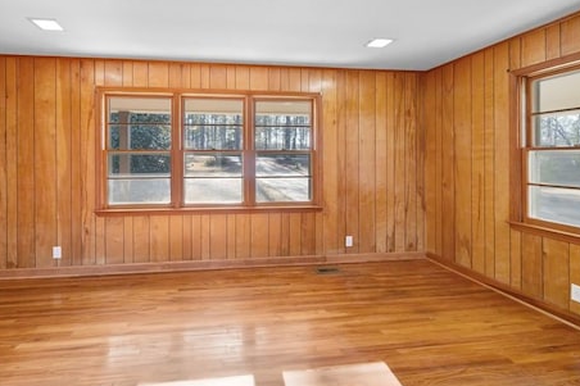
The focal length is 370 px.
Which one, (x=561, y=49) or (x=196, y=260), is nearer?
(x=561, y=49)

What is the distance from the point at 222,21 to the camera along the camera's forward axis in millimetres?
2879

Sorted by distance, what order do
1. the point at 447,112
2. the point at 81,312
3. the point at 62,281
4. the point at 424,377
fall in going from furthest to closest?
the point at 447,112 → the point at 62,281 → the point at 81,312 → the point at 424,377

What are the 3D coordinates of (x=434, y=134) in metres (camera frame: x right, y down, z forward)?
(1.74, -0.74, 4.79)

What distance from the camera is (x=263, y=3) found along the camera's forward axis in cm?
258

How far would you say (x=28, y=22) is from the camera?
2.70m

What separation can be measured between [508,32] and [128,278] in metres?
4.41

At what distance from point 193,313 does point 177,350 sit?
0.60m

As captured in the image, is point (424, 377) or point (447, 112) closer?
point (424, 377)

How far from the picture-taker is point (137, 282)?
3.81 meters

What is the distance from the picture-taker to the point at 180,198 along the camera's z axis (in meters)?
4.23

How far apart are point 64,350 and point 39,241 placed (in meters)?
1.93

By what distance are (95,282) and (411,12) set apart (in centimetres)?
389

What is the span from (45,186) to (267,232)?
101 inches

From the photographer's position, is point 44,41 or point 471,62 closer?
point 44,41

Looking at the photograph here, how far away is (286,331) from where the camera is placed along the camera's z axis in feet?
9.45

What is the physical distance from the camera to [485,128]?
4040 millimetres

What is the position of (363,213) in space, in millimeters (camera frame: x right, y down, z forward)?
(893, 243, 4839)

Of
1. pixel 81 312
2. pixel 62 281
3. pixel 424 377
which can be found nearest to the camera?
pixel 424 377

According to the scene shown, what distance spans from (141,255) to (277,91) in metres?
2.51

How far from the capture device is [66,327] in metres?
2.76

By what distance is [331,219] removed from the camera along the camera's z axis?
4.73 metres

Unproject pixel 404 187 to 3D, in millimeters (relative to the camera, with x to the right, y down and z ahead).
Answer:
(1429, -83, 4959)
